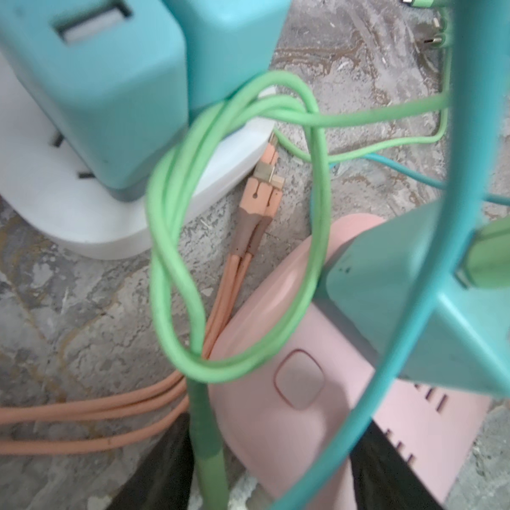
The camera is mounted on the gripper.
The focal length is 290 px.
[request] If the photo were rotated 90 degrees counterclockwise, would the white power strip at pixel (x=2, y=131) appear below or above the button at pixel (x=299, y=376)?
[reply] below
[request] In a selfie-style mirrored version of this photo, is the white power strip on the right side?
[reply] yes
[request] If a photographer sorted just the button at pixel (x=299, y=376) and the teal USB plug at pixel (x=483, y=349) into near and far layers, would the button at pixel (x=299, y=376) go in the background or the foreground?
[reply] the background
[request] If a depth image from this camera shows near things brighter, would the button at pixel (x=299, y=376) appear darker than the teal USB plug?
[reply] yes
[request] If this photo were rotated 90 degrees counterclockwise, would the teal USB plug be above or below the button at pixel (x=299, y=376)?
[reply] above
[request] Suppose a fan blew on the teal USB plug from the side that faces away from the centre of the picture. Which way would it get pushed, right or left?
[reply] left
